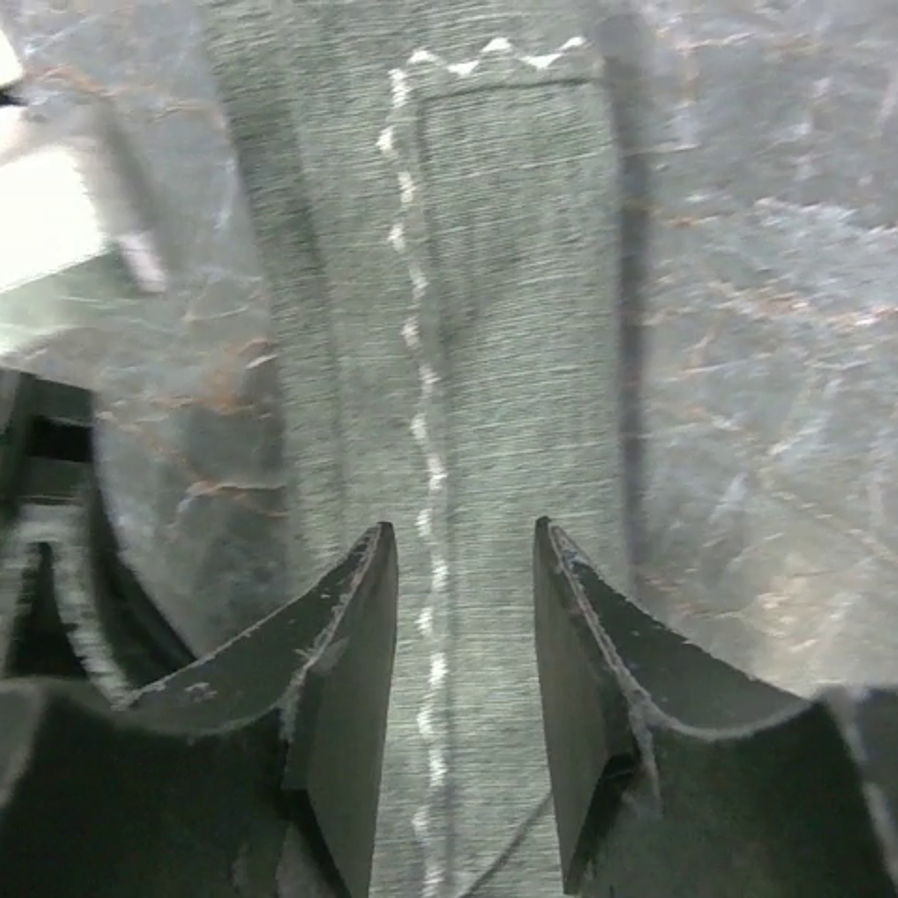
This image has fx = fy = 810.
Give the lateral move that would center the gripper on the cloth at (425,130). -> left by 9 millimeters
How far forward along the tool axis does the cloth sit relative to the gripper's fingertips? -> about 88 millimeters
